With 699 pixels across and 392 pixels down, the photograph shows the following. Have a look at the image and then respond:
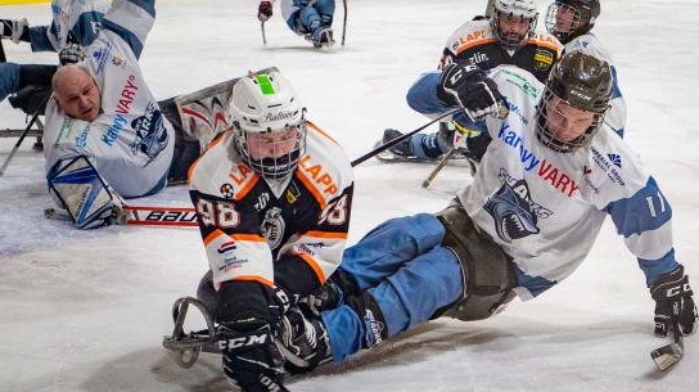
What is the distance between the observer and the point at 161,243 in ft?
16.0

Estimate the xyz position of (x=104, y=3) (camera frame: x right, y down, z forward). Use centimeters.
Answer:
(-122, -96, 636)

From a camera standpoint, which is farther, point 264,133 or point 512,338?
point 512,338

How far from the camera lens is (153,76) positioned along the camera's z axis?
9.46 m

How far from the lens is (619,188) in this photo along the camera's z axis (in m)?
3.44

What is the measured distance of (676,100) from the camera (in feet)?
27.6

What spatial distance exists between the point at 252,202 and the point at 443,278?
61 centimetres

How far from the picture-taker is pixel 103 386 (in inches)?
130

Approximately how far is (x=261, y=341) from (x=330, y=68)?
7.19m

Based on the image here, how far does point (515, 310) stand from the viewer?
3960 millimetres

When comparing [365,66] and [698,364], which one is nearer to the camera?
[698,364]

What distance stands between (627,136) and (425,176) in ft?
5.23

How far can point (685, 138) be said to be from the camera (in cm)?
708

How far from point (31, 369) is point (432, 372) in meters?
1.08

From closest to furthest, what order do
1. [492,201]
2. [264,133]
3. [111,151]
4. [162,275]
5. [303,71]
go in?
[264,133] < [492,201] < [162,275] < [111,151] < [303,71]

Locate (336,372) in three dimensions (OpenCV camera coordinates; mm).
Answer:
(-36, 466, 3395)

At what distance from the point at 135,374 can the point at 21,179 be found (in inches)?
115

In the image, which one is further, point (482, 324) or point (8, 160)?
point (8, 160)

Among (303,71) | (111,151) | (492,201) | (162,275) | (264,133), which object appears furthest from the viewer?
(303,71)

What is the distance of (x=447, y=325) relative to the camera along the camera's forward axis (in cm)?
378

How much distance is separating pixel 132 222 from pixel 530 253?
2095 millimetres

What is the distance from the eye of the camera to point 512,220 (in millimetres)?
3605

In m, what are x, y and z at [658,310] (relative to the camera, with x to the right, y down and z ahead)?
(0.87, 0.32, 3.61)
